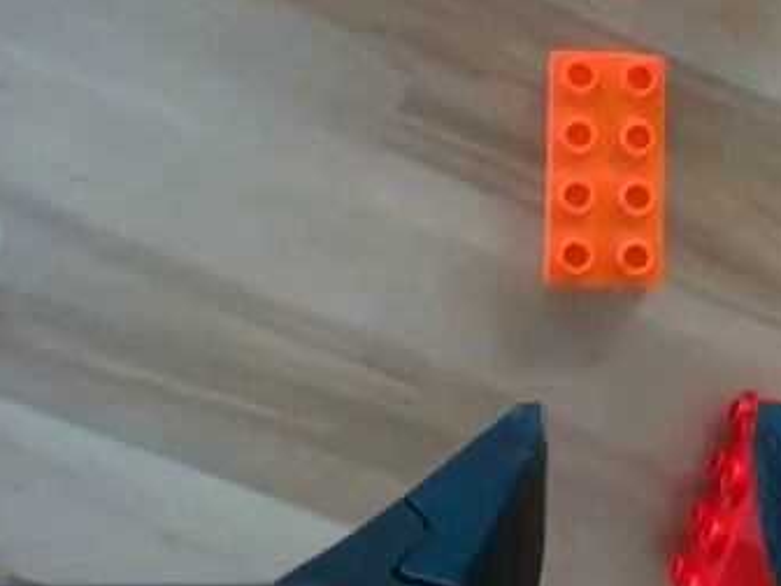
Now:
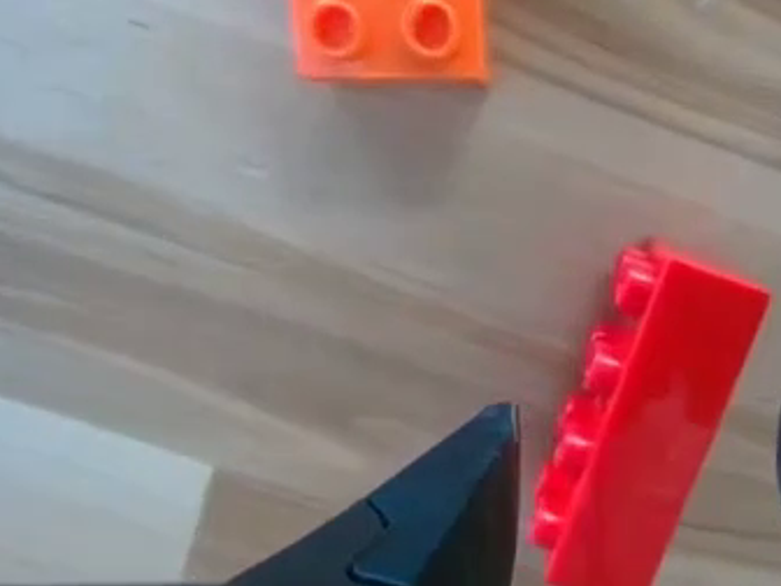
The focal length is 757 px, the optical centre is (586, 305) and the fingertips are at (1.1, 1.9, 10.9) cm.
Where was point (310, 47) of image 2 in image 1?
[556, 265]
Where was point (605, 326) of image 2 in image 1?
[725, 448]
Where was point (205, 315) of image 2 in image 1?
[435, 442]
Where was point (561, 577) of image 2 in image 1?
out of view
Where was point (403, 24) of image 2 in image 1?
[618, 254]
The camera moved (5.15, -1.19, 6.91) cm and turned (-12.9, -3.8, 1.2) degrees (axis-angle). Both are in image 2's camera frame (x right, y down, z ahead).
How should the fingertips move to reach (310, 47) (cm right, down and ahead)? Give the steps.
In image 1: (556, 265)
Lens distortion: small
Corrected for the turn = (556, 265) rotated by (12.9, 3.8, -1.2) degrees = (604, 89)
Shift in x = 604 - 310 = 294 px
Pixels from centre = 604 - 586 = 18 px
Depth = (focal length · move right - pixels from centre · move ahead) / shift = (757 · 5.15 - 18 · 6.91) / 294 = (3898.55 - 124.38) / 294 = 3774.17 / 294 = 12.8 cm
Right of the camera = (x - centre x) · depth / focal length = (310 - 586) · 12.8 / 757 = -4.7 cm
Down from the camera = (y - centre y) · depth / focal length = (47 - 305) · 12.8 / 757 = -4.4 cm
Offset = (right, down, depth) - fingertips = (-4.7, -4.4, 12.8) - (1.1, 1.9, 10.9) = (-5.8, -6.3, 1.9) cm
Is that point where the fingertips would close? no
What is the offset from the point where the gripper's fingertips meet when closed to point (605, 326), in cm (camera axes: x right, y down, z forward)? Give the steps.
In image 1: (725, 448)
Lens distortion: small
Corrected for the turn = (725, 448) rotated by (12.9, 3.8, -1.2) degrees = (776, 273)
Shift in x = 776 - 605 = 171 px
Pixels from centre = 776 - 586 = 190 px
Depth = (focal length · move right - pixels from centre · move ahead) / shift = (757 · 5.15 - 190 · 6.91) / 171 = (3898.55 - 1312.9) / 171 = 2585.65 / 171 = 15.1 cm
Right of the camera = (x - centre x) · depth / focal length = (605 - 586) · 15.1 / 757 = 0.4 cm
Down from the camera = (y - centre y) · depth / focal length = (326 - 305) · 15.1 / 757 = 0.4 cm
Offset = (right, down, depth) - fingertips = (0.4, 0.4, 15.1) - (1.1, 1.9, 10.9) = (-0.7, -1.5, 4.2) cm
Is that point where the fingertips would close? no
